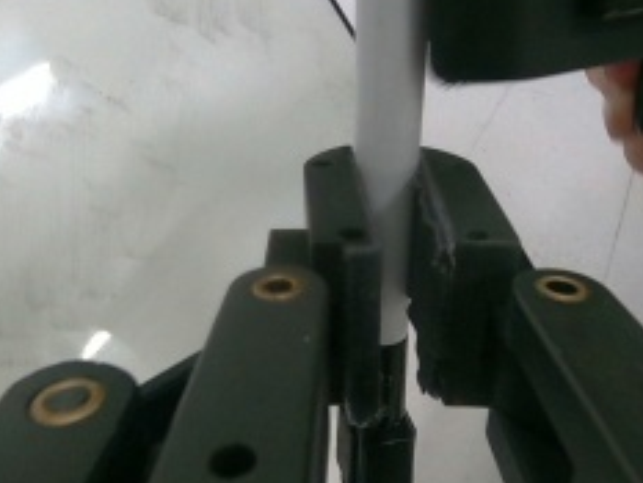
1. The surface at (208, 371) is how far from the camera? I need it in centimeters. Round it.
From where the picture was taken, the surface at (208, 371) is about 7 cm away.
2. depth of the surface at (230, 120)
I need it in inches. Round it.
The surface at (230, 120) is at a depth of 8 in.
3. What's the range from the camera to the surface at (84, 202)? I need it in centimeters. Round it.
The surface at (84, 202) sits 17 cm from the camera.
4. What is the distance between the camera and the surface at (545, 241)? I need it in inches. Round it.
The surface at (545, 241) has a depth from the camera of 12 in.
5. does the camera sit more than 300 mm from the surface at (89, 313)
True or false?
False
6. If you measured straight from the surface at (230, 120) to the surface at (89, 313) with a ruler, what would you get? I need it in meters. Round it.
The Euclidean distance from the surface at (230, 120) to the surface at (89, 313) measures 0.08 m.
